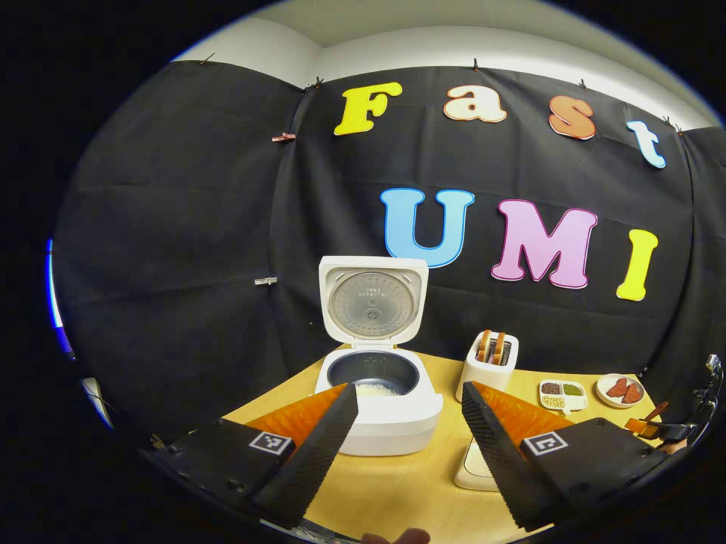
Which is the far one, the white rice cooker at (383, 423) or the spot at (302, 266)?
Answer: The spot at (302, 266) is the farther one.
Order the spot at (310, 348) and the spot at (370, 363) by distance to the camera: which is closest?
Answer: Going with the spot at (370, 363).
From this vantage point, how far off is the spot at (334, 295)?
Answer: Its depth is about 549 millimetres.
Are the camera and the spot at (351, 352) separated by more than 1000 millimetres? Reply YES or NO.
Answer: NO
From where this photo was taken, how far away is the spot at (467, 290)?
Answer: I'd say 757 millimetres.
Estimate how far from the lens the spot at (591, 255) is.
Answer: I'd say 523 millimetres.
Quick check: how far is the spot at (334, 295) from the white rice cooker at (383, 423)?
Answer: Close to 330 millimetres.
